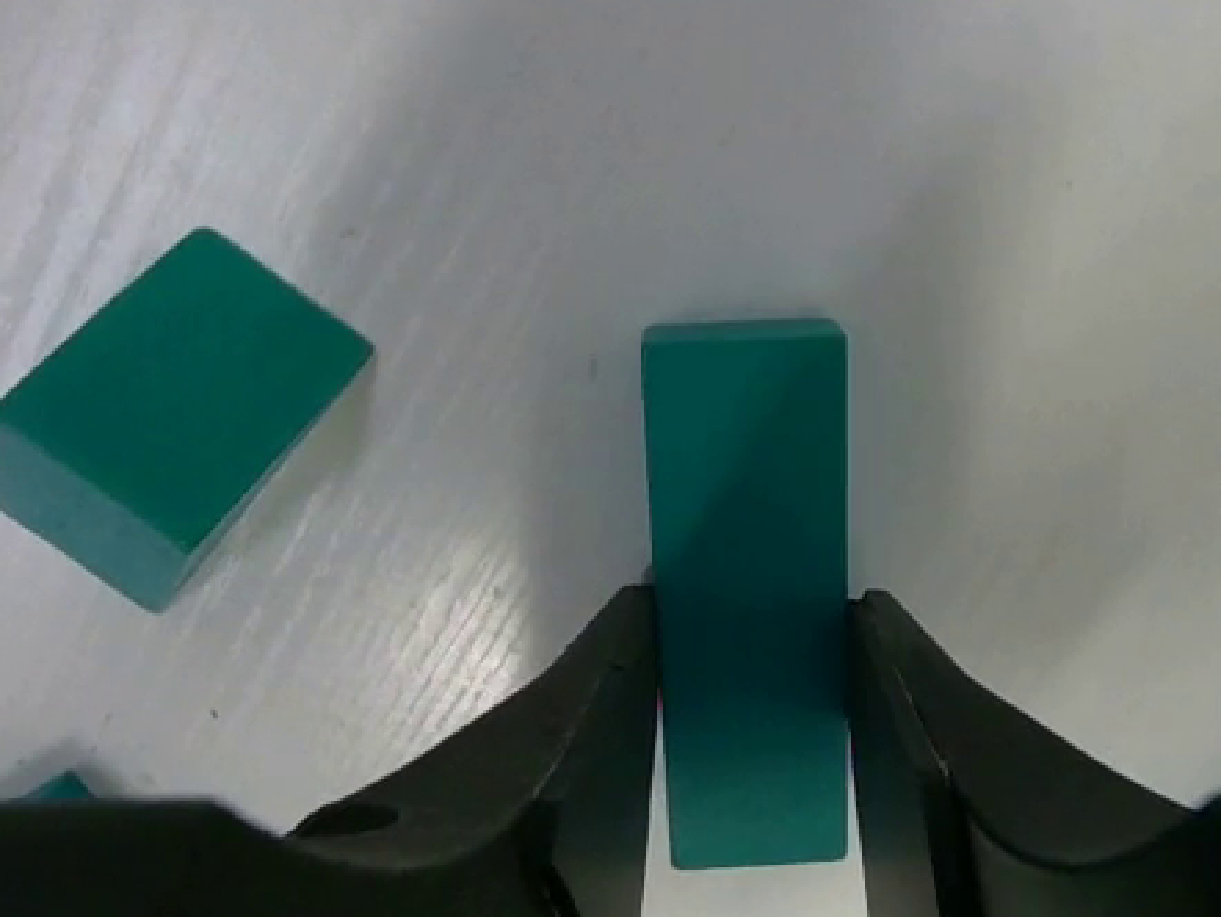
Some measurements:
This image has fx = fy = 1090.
**If the picture were mirrored horizontally, on which side of the teal-green bar block located at [747, 473] would the cube-like teal block located at [178, 410] show up, left or right?**
right

**Which side of the cube-like teal block located at [178, 410] would I tap, left or right as seen in the image, to move it farther from the teal-green bar block located at [747, 473]?**
right

